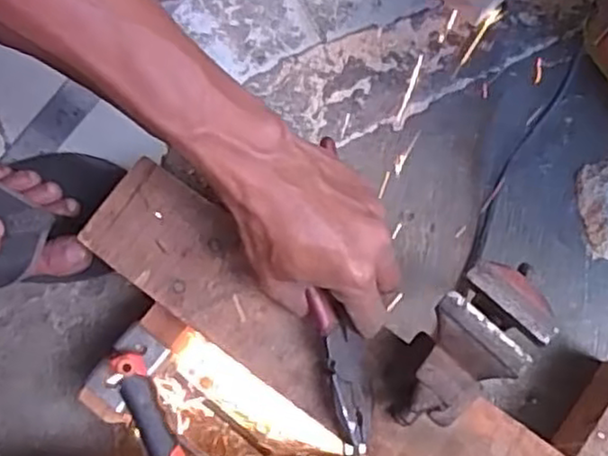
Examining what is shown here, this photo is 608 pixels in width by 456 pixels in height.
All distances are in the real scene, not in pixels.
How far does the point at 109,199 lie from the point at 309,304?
171 millimetres

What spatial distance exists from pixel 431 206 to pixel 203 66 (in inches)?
11.73

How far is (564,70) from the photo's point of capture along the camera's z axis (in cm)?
65.9

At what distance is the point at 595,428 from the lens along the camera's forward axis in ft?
1.61

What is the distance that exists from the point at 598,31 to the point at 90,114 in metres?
0.42

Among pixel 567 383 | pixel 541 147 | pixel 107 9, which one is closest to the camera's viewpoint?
pixel 107 9

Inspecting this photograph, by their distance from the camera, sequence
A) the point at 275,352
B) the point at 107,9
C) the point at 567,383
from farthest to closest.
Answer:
the point at 567,383, the point at 275,352, the point at 107,9

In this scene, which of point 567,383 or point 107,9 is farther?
point 567,383

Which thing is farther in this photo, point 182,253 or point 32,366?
point 32,366

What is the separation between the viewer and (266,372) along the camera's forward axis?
480mm

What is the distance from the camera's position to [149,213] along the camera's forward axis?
51.4 cm

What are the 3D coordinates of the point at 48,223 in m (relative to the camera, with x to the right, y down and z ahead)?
(-0.209, -0.003, 0.581)

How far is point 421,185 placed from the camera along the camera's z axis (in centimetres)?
63.2

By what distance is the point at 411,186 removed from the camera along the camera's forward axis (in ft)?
2.07

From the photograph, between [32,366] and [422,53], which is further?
[422,53]

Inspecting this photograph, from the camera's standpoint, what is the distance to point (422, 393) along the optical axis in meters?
0.42

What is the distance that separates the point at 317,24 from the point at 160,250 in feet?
0.92

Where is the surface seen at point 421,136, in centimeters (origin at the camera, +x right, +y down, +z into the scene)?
(10.7, -8.3, 64.3)

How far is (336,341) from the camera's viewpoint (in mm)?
455

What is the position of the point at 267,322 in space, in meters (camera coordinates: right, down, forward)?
(-0.025, 0.066, 0.493)

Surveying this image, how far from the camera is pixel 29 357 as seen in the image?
0.60 meters

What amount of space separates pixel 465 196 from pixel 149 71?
34.8cm

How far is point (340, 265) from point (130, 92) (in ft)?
0.49
